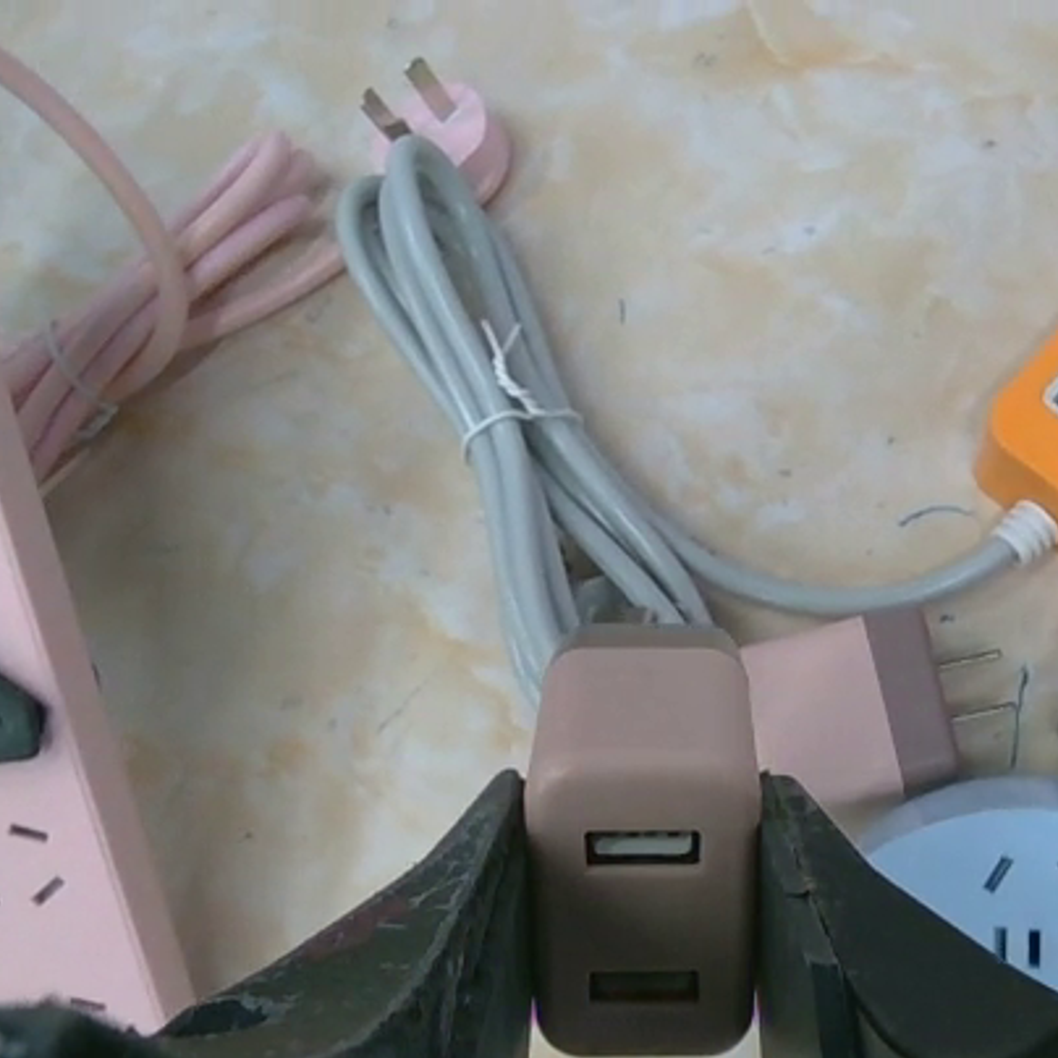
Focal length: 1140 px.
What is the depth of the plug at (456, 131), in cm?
31.1
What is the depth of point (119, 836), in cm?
24.7
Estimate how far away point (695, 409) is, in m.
0.304
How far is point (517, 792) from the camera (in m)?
0.132
